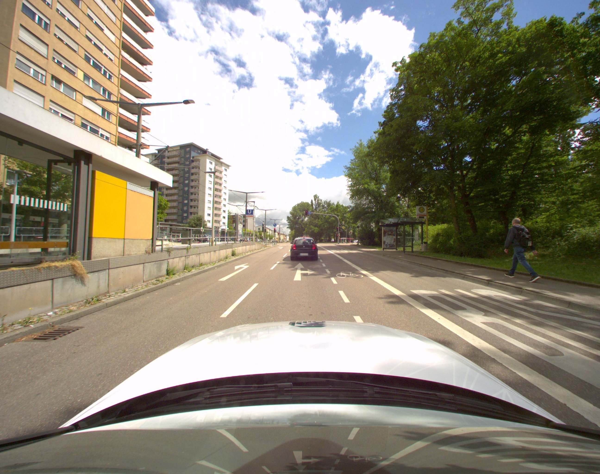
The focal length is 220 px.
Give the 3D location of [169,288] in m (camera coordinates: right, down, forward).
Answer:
(-3.97, 1.53, 6.59)

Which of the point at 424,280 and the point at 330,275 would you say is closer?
the point at 424,280

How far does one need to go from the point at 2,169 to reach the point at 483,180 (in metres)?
39.3

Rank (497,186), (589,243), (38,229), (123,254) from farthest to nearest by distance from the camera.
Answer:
(38,229), (497,186), (589,243), (123,254)

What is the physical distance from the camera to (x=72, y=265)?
15.4 feet

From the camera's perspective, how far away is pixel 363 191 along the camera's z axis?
26.6 metres

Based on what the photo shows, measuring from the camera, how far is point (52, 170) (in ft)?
20.5

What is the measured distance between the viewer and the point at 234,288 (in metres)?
6.50

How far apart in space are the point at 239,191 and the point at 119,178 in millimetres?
35201

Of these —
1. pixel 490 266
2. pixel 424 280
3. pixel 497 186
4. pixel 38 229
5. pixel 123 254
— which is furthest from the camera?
pixel 38 229

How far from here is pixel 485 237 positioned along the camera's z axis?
16.0 m

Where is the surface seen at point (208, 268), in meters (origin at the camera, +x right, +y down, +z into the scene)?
(-4.27, 1.44, 10.08)

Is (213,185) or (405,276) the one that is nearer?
(405,276)

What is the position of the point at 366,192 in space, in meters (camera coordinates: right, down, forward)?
(7.14, -4.84, 25.66)

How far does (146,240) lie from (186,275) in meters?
1.90

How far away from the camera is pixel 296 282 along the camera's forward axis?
7365mm

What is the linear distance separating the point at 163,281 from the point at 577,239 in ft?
62.4

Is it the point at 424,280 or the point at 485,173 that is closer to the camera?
the point at 424,280

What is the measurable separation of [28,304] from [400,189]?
61.7 ft

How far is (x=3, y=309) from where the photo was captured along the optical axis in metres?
3.65

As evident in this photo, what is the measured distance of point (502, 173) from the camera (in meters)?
16.3

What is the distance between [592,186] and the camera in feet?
28.7

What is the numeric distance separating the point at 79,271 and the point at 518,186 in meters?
20.2
